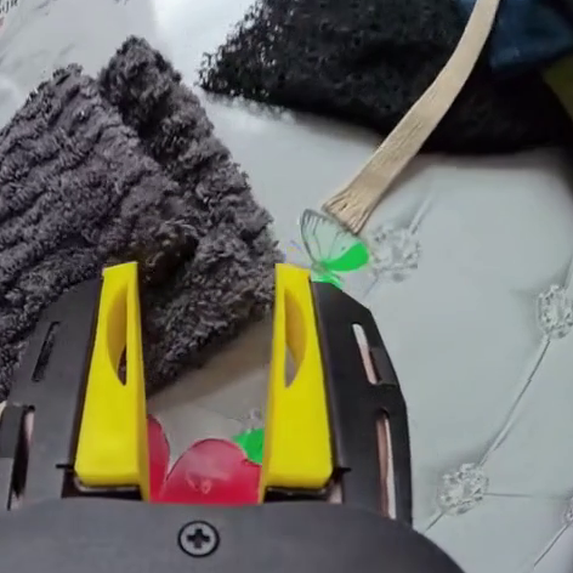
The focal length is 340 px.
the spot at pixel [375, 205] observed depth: 8.1 inches
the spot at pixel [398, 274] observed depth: 7.8 inches
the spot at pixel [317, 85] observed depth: 8.0 inches
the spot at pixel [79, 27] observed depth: 9.7 inches
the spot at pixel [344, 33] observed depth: 8.2 inches
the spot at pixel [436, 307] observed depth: 7.7 inches
